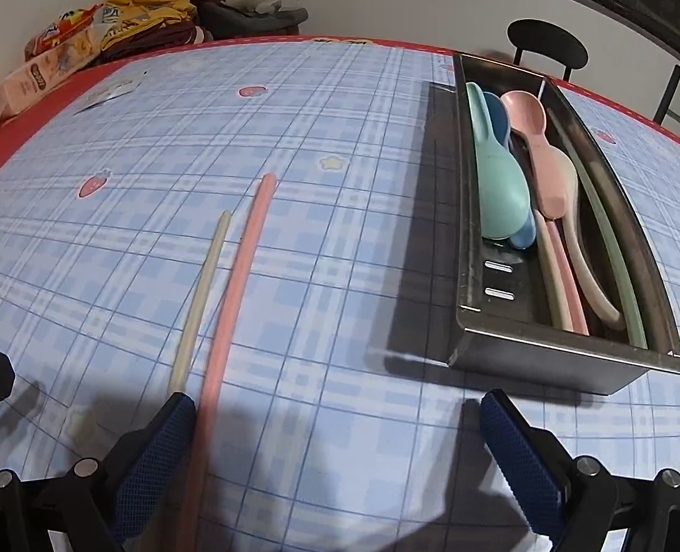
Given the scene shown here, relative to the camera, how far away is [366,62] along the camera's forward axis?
1.068ft

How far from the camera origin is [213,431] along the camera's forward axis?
10.7cm

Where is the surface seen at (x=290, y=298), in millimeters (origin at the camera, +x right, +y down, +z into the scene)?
(-20, 9, 142)

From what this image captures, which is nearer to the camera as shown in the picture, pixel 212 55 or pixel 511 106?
pixel 511 106

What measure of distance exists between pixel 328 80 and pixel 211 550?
341mm

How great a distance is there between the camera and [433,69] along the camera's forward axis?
32.1cm

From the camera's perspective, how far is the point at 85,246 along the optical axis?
0.534 ft

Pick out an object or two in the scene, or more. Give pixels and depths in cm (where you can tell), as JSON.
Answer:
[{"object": "mint spoon", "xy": [498, 173], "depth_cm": 15.8}, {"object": "metal tray", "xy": [565, 356]}]

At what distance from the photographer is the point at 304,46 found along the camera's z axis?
369mm

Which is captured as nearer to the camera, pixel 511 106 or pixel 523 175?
pixel 523 175

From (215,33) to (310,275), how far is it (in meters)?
0.922

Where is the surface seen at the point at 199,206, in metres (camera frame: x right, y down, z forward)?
(-0.076, -0.039, 0.178)

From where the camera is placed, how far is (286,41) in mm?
392

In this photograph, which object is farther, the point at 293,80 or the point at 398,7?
the point at 398,7

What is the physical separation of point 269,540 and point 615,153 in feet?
1.258

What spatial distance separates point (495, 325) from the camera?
88mm

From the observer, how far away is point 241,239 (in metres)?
0.161

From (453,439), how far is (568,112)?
0.237 metres
